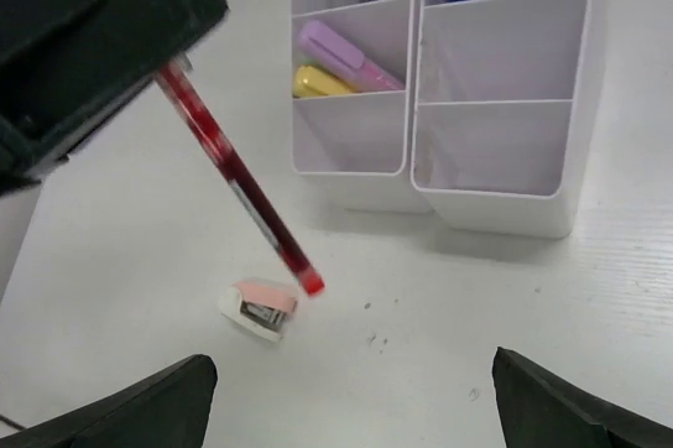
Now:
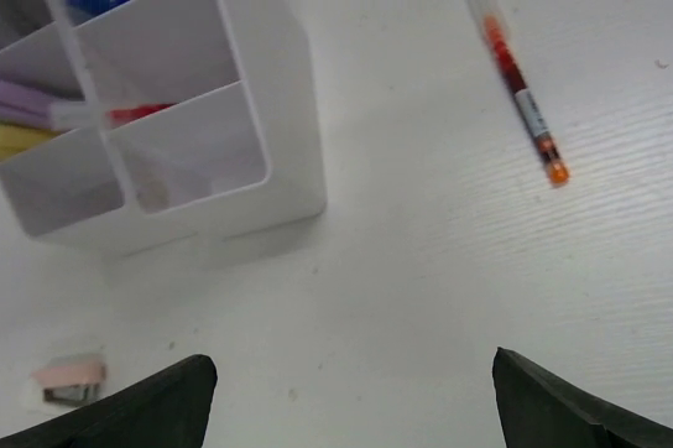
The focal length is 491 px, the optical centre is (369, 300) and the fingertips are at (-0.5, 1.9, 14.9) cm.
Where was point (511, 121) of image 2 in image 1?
out of view
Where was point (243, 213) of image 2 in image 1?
[497, 215]
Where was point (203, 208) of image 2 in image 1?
[470, 199]
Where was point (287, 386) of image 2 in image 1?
[470, 385]
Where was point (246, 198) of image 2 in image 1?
[516, 204]
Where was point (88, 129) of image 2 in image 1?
[396, 95]
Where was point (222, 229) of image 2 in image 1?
[462, 221]
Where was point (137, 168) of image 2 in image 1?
[422, 144]
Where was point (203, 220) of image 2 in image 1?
[456, 208]
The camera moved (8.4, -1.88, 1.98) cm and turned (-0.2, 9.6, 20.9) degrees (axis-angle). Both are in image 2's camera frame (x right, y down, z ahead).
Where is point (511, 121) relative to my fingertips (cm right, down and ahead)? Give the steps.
Match in image 1: out of view, so can't triangulate
Depth ≈ 28.9 cm
Right of the camera = (x - centre x) · depth / focal length = (511 - 369) · 28.9 / 491 = 8.4 cm
Down from the camera = (y - centre y) · depth / focal length = (121 - 300) · 28.9 / 491 = -10.5 cm
Offset = (right, down, depth) - fingertips = (8.4, -10.5, 28.9) - (-0.5, 1.9, 14.9) = (8.9, -12.4, 14.0) cm
Would the fingertips close on that exact spot? no
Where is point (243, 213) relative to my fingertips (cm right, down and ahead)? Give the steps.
Match in image 1: (497, 215)
Lens distortion: small
Without the rotation = (497, 215) rotated by (0.2, -9.6, -20.9) degrees = (376, 191)
Disparity in x = 376 - 243 = 133 px
Pixels from centre = 376 - 369 = 7 px
Depth = (focal length · move right - pixels from centre · move ahead) / disparity = (491 · 8.4 - 7 · 1.98) / 133 = (4124.4 - 13.86) / 133 = 4110.54 / 133 = 30.9 cm
Right of the camera = (x - centre x) · depth / focal length = (243 - 369) · 30.9 / 491 = -7.9 cm
Down from the camera = (y - centre y) · depth / focal length = (213 - 300) · 30.9 / 491 = -5.5 cm
Offset = (right, down, depth) - fingertips = (-7.9, -5.5, 30.9) - (-0.5, 1.9, 14.9) = (-7.4, -7.4, 16.0) cm
Would the fingertips close on that exact spot? no
